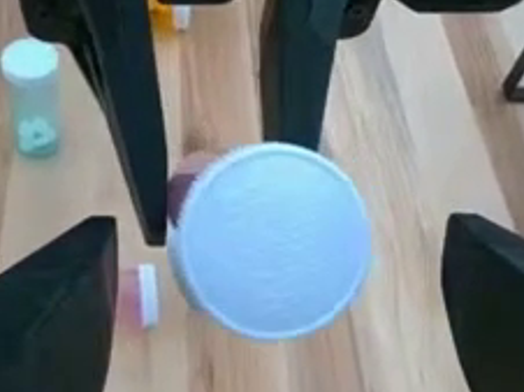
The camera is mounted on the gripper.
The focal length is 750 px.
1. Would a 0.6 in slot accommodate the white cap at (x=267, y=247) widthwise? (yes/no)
no
